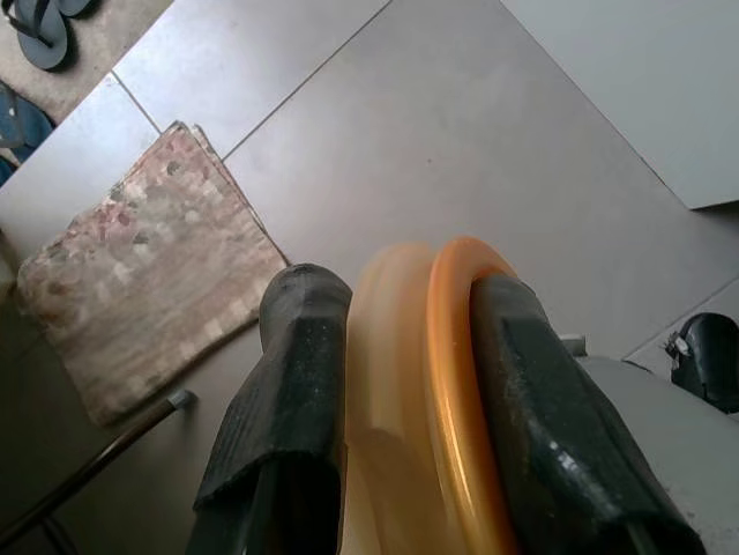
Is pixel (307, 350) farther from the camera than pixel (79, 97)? no
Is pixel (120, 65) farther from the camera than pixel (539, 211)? yes
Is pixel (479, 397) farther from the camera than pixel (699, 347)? no
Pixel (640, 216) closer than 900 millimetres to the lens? yes
